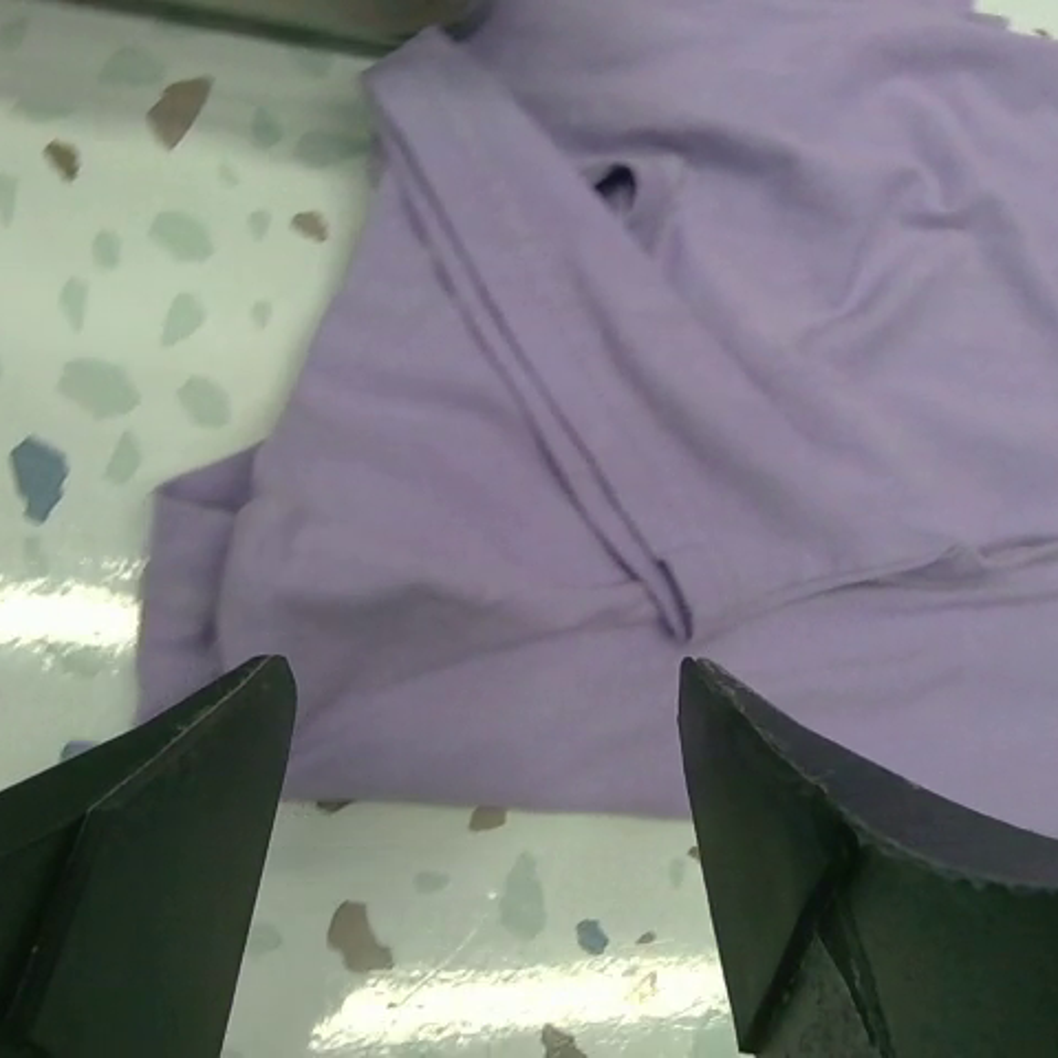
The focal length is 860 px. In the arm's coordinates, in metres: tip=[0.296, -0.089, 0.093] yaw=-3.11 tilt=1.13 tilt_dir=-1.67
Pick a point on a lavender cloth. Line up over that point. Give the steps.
Lavender cloth: at (840, 408)
Where the gripper would land: (408, 712)
Error right in the picture ≈ 0.139 m
Error up in the picture ≈ 0.101 m
Picture right, in the arm's axes = (cos(yaw), sin(yaw)) = (cos(-3.11), sin(-3.11)) = (-1.000, -0.032)
Picture up, in the arm's axes = (-sin(yaw), cos(yaw)) = (0.032, -1.000)
Move = error right × picture right + error up × picture up = 0.139 × (-1.000, -0.032) + 0.101 × (0.032, -1.000) = (-0.136, -0.105) m
New position = tip + move = (0.296, -0.089) + (-0.136, -0.105) = (0.160, -0.194) m
Distance to move = √((-0.136)² + (-0.105)²) = 0.172 m
Already lined up (within 0.02 m)? 0.172 ≥ 0.02, so no
